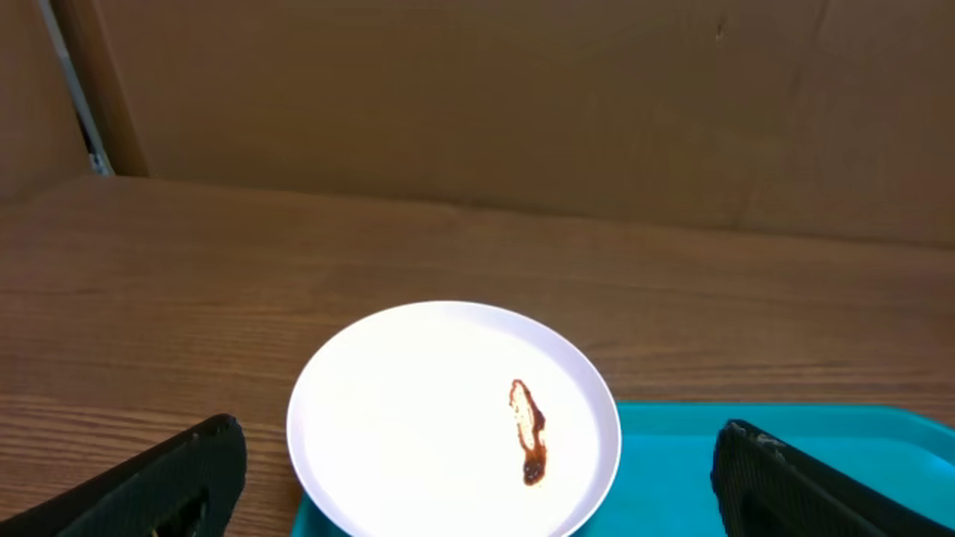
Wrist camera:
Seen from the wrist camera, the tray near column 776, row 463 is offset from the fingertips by 1.9 inches right.
